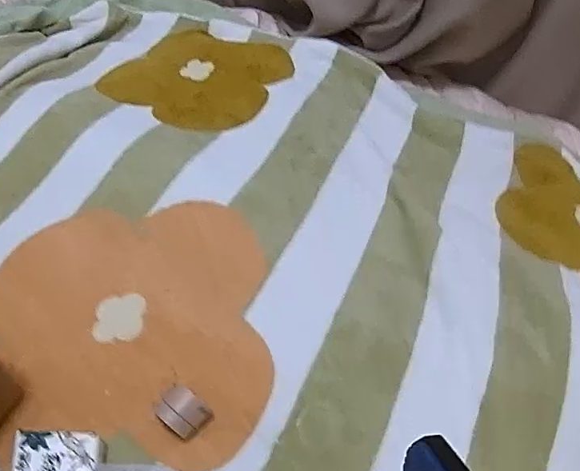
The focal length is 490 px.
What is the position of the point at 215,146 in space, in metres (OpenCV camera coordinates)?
(-0.082, -0.101, 0.550)

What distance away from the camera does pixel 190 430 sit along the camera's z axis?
0.314 m

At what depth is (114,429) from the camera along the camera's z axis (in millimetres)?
318

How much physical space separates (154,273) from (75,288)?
0.230 ft

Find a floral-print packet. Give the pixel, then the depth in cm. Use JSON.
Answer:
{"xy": [58, 463], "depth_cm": 27.5}

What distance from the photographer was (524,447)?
12.80 inches

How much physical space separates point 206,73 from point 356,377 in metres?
0.479

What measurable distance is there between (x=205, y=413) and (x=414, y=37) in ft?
2.249

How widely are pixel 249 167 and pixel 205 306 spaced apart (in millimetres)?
193

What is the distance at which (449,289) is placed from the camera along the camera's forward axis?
43.1cm

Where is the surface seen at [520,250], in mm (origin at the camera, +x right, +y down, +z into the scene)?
(241, 9, 474)

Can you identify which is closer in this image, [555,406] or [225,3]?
[555,406]

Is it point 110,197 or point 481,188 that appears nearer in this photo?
point 110,197

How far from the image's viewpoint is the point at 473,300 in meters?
0.421

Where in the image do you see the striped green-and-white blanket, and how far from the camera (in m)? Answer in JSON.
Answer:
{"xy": [355, 235], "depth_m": 0.483}

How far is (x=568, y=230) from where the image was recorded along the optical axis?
1.693ft

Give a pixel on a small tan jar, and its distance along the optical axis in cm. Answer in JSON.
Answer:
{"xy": [184, 411], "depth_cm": 31.3}

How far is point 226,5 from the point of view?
989 mm

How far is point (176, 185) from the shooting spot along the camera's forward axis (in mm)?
492

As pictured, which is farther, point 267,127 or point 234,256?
point 267,127
